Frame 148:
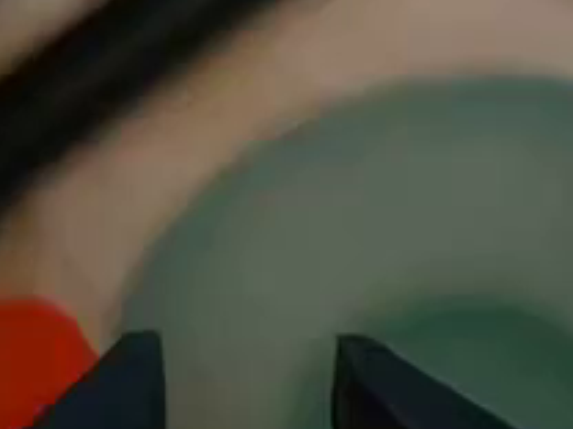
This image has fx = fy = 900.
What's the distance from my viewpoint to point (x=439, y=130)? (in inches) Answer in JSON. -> {"answer_in": 11.2}
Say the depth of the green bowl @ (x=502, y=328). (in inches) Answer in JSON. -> {"answer_in": 11.5}
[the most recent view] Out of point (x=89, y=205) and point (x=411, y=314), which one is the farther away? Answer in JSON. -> {"answer": "point (x=89, y=205)"}
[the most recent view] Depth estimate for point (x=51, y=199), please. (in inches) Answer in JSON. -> {"answer_in": 16.0}
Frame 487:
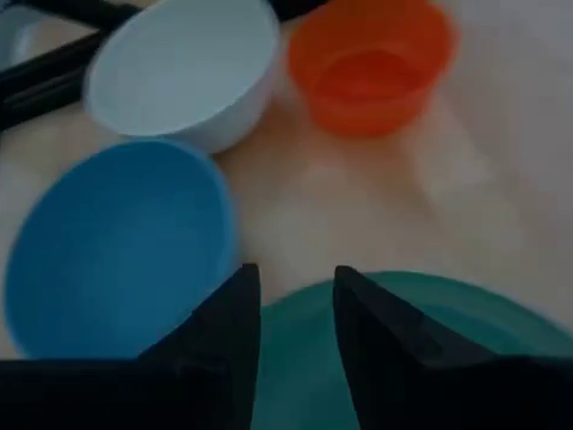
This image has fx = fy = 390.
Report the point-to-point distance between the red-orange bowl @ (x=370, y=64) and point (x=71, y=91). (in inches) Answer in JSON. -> {"answer_in": 11.9}
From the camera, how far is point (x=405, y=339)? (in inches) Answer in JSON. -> {"answer_in": 2.6}
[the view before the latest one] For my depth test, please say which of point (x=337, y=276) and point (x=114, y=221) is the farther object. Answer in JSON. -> {"answer": "point (x=114, y=221)"}
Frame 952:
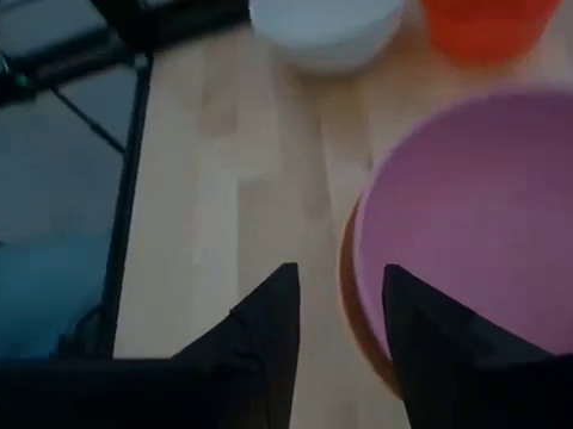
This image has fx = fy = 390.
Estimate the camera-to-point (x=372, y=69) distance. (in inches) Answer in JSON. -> {"answer_in": 14.8}
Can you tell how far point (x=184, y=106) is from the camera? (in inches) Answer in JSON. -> {"answer_in": 17.5}
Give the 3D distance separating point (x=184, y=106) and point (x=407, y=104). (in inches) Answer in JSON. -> {"answer_in": 9.7}
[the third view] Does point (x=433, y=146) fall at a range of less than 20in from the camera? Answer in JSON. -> {"answer": true}
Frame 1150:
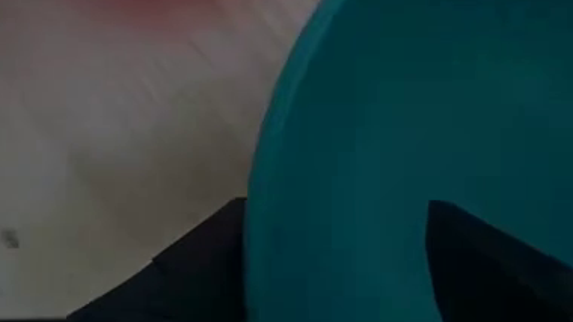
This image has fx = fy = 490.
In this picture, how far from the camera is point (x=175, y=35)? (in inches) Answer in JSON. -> {"answer_in": 5.6}
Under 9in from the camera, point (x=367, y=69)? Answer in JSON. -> {"answer": true}
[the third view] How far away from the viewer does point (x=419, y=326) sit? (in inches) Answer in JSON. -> {"answer_in": 3.0}
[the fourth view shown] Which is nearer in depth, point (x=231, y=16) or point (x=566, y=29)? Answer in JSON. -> {"answer": "point (x=566, y=29)"}
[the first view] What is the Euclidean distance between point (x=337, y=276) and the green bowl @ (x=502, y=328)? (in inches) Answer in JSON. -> {"answer_in": 2.1}
